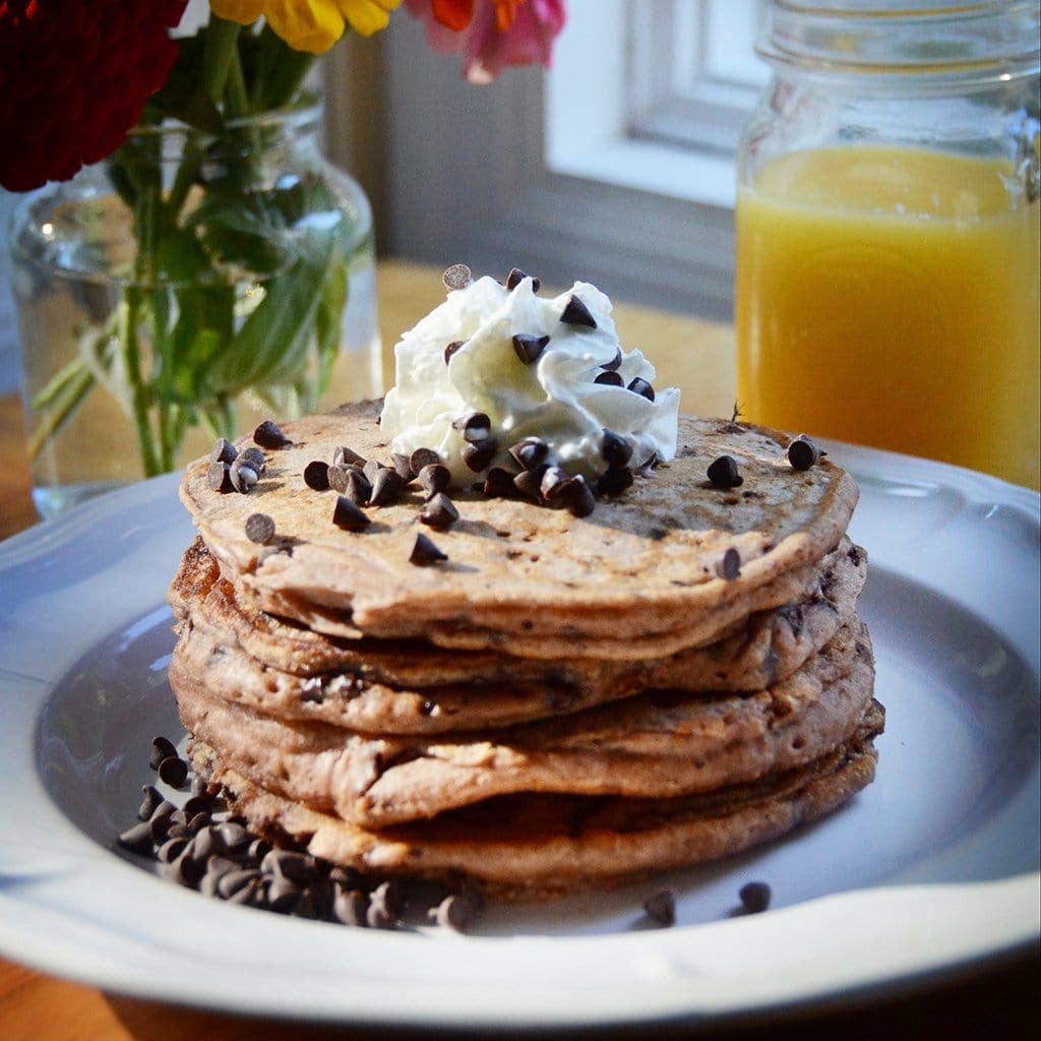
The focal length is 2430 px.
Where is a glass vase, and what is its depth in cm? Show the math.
Location: (188, 299)
Opposite edges: (29, 433), (342, 171)
Apparent span = sqrt((342 - 29)^2 + (433 - 171)^2) = 408 px
True span: about 9.3 cm
Distance = focal length * true span / apparent span = 2430 * 9.3 / 408 = 55.4 cm
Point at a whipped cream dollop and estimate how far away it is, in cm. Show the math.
Location: (525, 381)
Opposite edges: (397, 366), (679, 397)
Apparent span = sqrt((679 - 397)^2 + (397 - 366)^2) = 284 px
True span: about 5.0 cm
Distance = focal length * true span / apparent span = 2430 * 5.0 / 284 = 42.8 cm
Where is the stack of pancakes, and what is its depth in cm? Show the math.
Location: (529, 664)
Opposite edges: (170, 669), (872, 664)
Apparent span = sqrt((872 - 170)^2 + (669 - 664)^2) = 702 px
True span: about 11.5 cm
Distance = focal length * true span / apparent span = 2430 * 11.5 / 702 = 39.8 cm
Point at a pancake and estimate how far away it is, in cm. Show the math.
Location: (547, 746)
Opposite edges: (234, 768), (859, 716)
Apparent span = sqrt((859 - 234)^2 + (768 - 716)^2) = 627 px
True span: about 10.2 cm
Distance = focal length * true span / apparent span = 2430 * 10.2 / 627 = 39.5 cm
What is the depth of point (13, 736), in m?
0.433
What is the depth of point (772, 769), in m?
0.406
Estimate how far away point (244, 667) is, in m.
0.410
